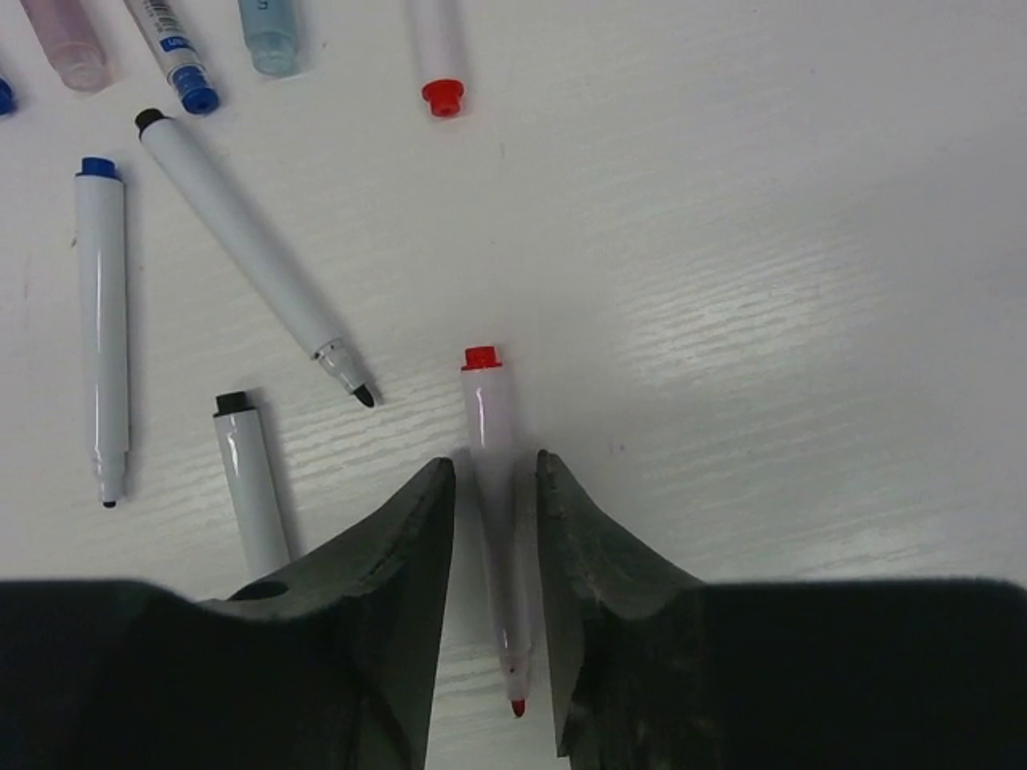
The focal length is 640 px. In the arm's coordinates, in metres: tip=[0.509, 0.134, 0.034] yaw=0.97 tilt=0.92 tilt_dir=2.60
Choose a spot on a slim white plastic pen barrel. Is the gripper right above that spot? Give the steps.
Slim white plastic pen barrel: at (487, 384)
Going straight down, the gripper lands at: (494, 471)
Gap right in the image: about -0.001 m
Gap up in the image: about 0.021 m
Image right, in the arm's axes = (cos(yaw), sin(yaw)) = (cos(0.97), sin(0.97)) = (0.565, 0.825)
Image up, in the arm's axes = (-sin(yaw), cos(yaw)) = (-0.825, 0.565)
Move = gap right * image right + gap up * image up = -0.001 * (0.565, 0.825) + 0.021 * (-0.825, 0.565) = (-0.018, 0.011) m
New position = tip + move = (0.509, 0.134) + (-0.018, 0.011) = (0.491, 0.145) m
Length of the move = sqrt((-0.018)^2 + 0.011^2) = 0.021 m
Lined up (within 0.02 m)? 0.021 >= 0.02, so no
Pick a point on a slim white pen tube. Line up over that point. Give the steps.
Slim white pen tube: at (98, 185)
Going straight down, the gripper lands at: (494, 471)
Gap right in the image: about -0.093 m
Gap up in the image: about 0.071 m
Image right, in the arm's axes = (cos(yaw), sin(yaw)) = (cos(0.97), sin(0.97)) = (0.565, 0.825)
Image up, in the arm's axes = (-sin(yaw), cos(yaw)) = (-0.825, 0.565)
Move = gap right * image right + gap up * image up = -0.093 * (0.565, 0.825) + 0.071 * (-0.825, 0.565) = (-0.111, -0.037) m
New position = tip + move = (0.509, 0.134) + (-0.111, -0.037) = (0.398, 0.097) m
Length of the move = sqrt((-0.111)^2 + (-0.037)^2) = 0.117 m
Lined up already (within 0.02 m)? 0.117 >= 0.02, so no
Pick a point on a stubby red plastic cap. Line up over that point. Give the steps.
Stubby red plastic cap: at (443, 95)
Going straight down, the gripper lands at: (494, 471)
Gap right in the image: about -0.009 m
Gap up in the image: about 0.087 m
Image right, in the arm's axes = (cos(yaw), sin(yaw)) = (cos(0.97), sin(0.97)) = (0.565, 0.825)
Image up, in the arm's axes = (-sin(yaw), cos(yaw)) = (-0.825, 0.565)
Move = gap right * image right + gap up * image up = -0.009 * (0.565, 0.825) + 0.087 * (-0.825, 0.565) = (-0.077, 0.042) m
New position = tip + move = (0.509, 0.134) + (-0.077, 0.042) = (0.432, 0.176) m
Length of the move = sqrt((-0.077)^2 + 0.042^2) = 0.088 m
Lined up already (within 0.02 m)? 0.088 >= 0.02, so no
